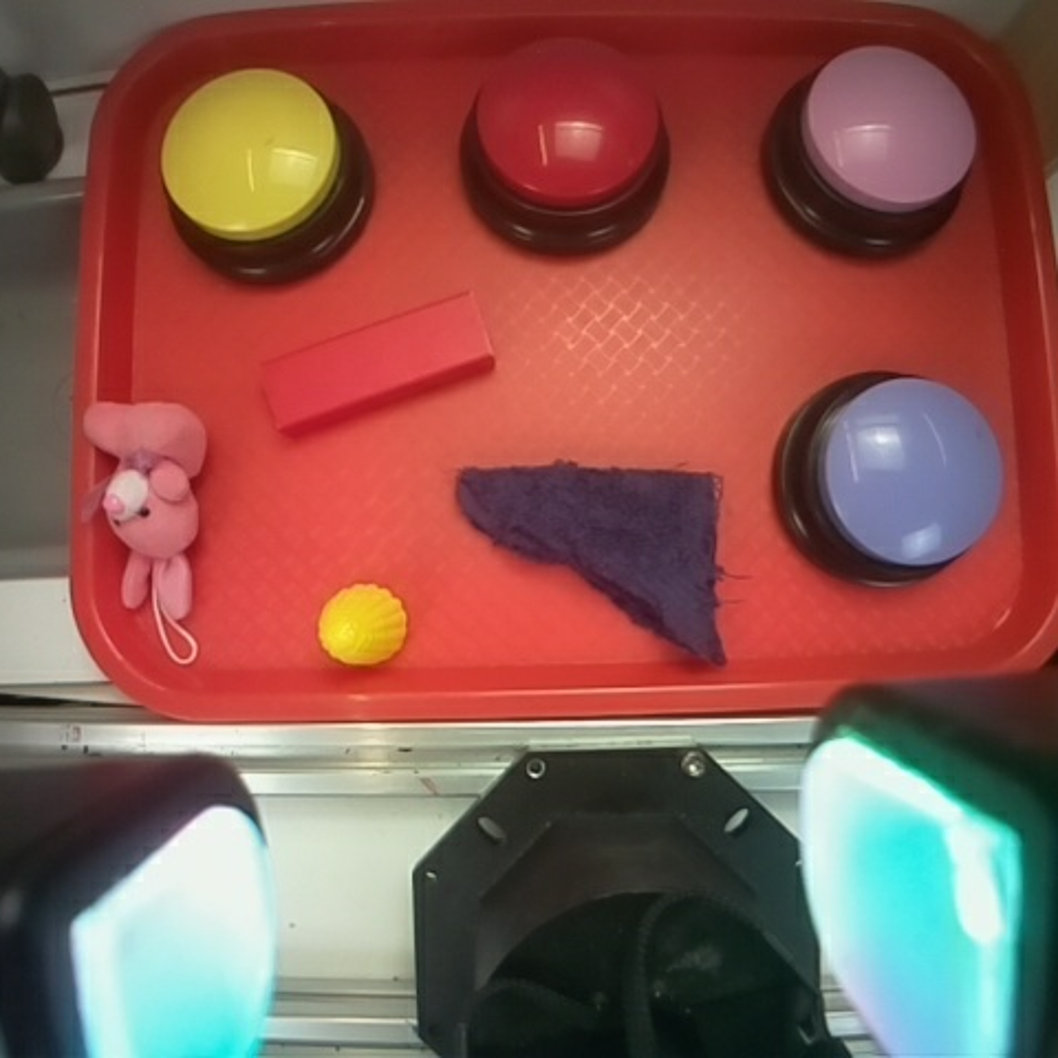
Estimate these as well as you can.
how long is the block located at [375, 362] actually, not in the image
About 9.1cm
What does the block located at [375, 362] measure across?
About 3.1cm
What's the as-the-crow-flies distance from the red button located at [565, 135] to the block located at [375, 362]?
About 11.7cm
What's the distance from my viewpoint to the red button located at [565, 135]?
About 28.2cm
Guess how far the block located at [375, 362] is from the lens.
About 28.5cm
